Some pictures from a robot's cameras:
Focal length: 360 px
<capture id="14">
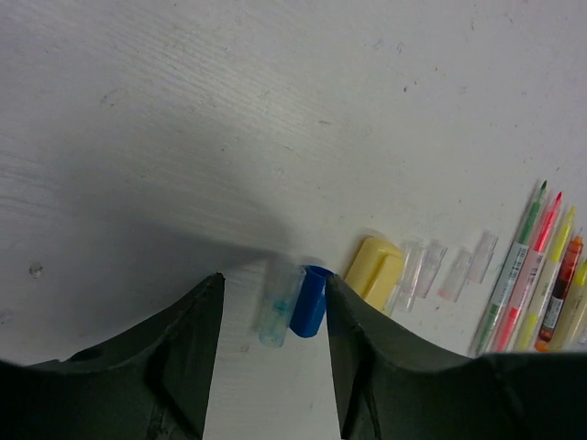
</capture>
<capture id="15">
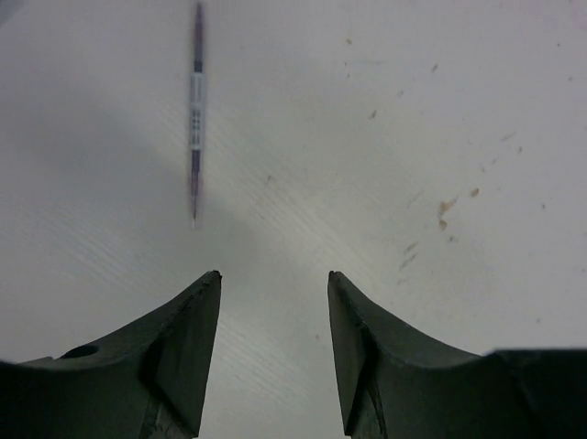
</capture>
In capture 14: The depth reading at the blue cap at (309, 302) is 16.0 centimeters.
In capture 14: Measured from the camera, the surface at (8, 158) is 10.4 centimeters away.
